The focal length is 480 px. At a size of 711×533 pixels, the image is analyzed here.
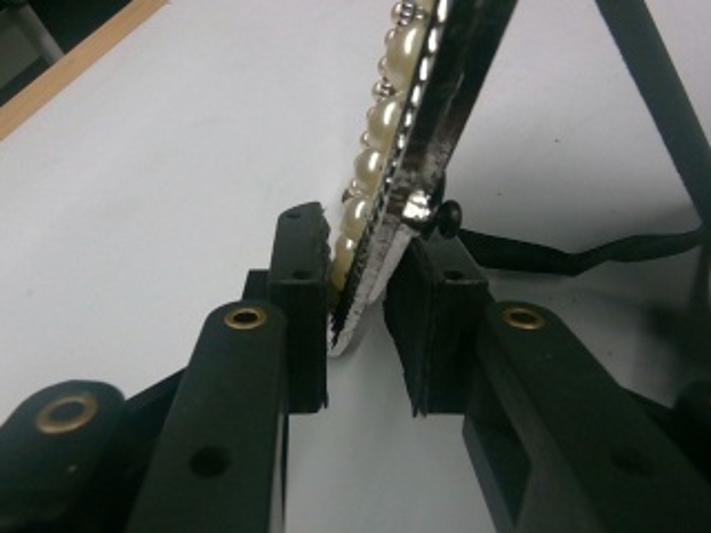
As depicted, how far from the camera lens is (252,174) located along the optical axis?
0.216m

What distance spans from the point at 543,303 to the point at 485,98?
0.350 feet

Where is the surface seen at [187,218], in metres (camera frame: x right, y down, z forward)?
(-0.073, -0.021, 0.206)

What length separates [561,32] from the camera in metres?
0.234

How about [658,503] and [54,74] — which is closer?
[658,503]

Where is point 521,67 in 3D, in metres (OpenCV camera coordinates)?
(0.075, -0.090, 0.223)

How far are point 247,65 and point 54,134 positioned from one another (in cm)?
12.6

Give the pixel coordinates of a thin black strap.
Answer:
[676,143]

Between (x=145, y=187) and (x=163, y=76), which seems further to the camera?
(x=163, y=76)

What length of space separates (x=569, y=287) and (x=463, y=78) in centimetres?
10.5

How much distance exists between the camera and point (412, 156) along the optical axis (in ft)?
0.232

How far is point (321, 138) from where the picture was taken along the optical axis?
0.221 metres

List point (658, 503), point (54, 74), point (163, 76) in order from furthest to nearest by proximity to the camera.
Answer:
point (54, 74), point (163, 76), point (658, 503)

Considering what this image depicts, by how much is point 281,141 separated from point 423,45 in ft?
0.570

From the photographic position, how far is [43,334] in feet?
0.595

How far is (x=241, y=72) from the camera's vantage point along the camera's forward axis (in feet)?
0.911

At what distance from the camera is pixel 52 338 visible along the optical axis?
179 millimetres

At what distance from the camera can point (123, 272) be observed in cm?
19.4
